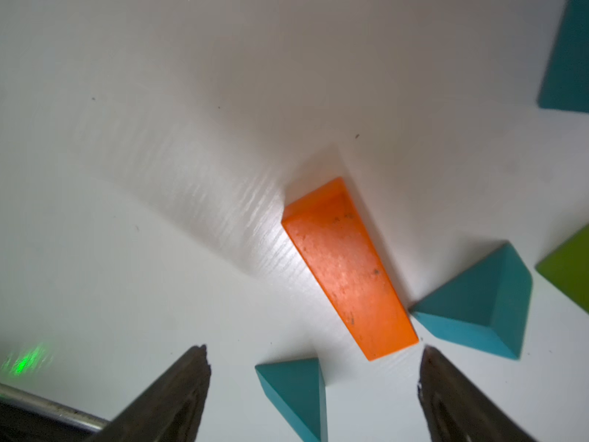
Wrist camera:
Looking down the gripper's axis, the fingertips are behind the orange bar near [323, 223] by 2.4 cm.
Lining the jaws up with the orange bar requires a translation of 0.4 cm right and 4.3 cm up.
